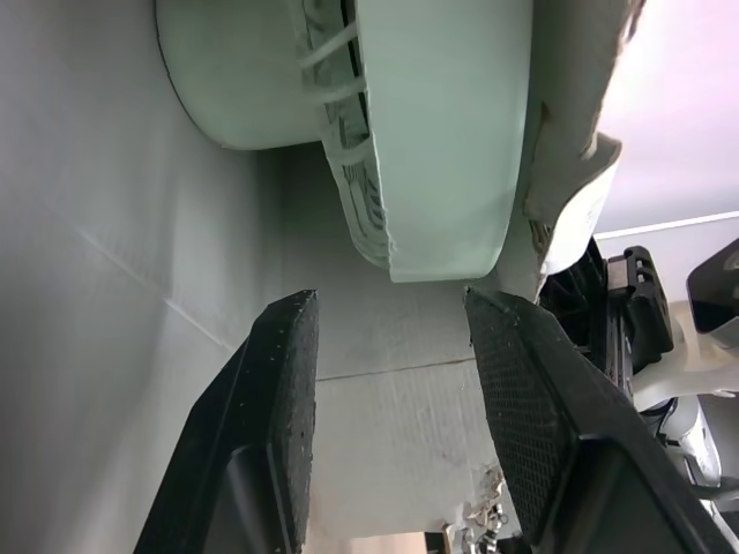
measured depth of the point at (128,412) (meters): 0.08
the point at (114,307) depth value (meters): 0.08
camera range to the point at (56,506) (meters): 0.07
